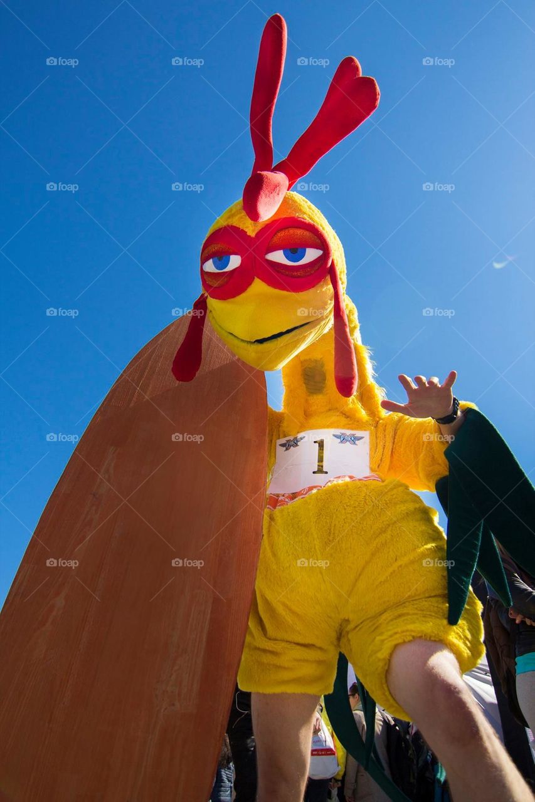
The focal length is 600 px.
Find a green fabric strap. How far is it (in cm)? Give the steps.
Pixel: (484, 510)
Endpoints: (454, 624), (484, 417)
Apparent size = sqrt((484 - 454)^2 + (624 - 417)^2) = 209 px
True size ≈ 47.1 cm
Depth = focal length * true size / apparent size = 600 * 47.1 / 209 = 135.2 cm
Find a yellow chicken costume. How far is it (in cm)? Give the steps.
Pixel: (323, 429)
Endpoints: (270, 20), (381, 703)
Apparent size = sqrt((381 - 270)^2 + (703 - 20)^2) = 692 px
True size ≈ 167.1 cm
Depth = focal length * true size / apparent size = 600 * 167.1 / 692 = 144.9 cm
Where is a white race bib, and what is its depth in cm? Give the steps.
Pixel: (319, 458)
Endpoints: (273, 472), (369, 446)
Apparent size = sqrt((369 - 273)^2 + (472 - 446)^2) = 99 px
True size ≈ 25.3 cm
Depth = focal length * true size / apparent size = 600 * 25.3 / 99 = 153.3 cm
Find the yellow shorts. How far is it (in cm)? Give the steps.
Pixel: (351, 590)
Endpoints: (238, 679), (440, 527)
Apparent size = sqrt((440 - 238)^2 + (679 - 527)^2) = 253 px
True size ≈ 56.3 cm
Depth = focal length * true size / apparent size = 600 * 56.3 / 253 = 133.5 cm
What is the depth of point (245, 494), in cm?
152.1
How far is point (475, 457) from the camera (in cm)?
135.1
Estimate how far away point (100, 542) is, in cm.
152.1
